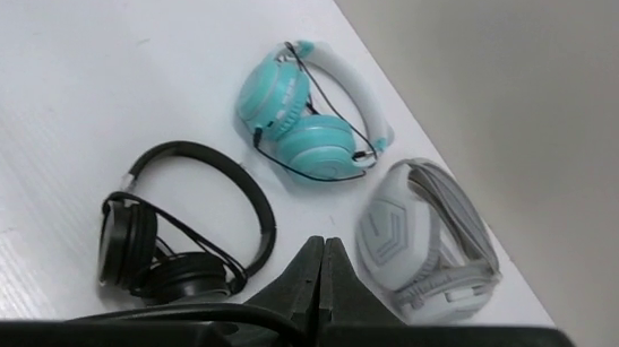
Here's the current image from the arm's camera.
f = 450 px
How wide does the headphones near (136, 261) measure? Roughly 15.6 cm.
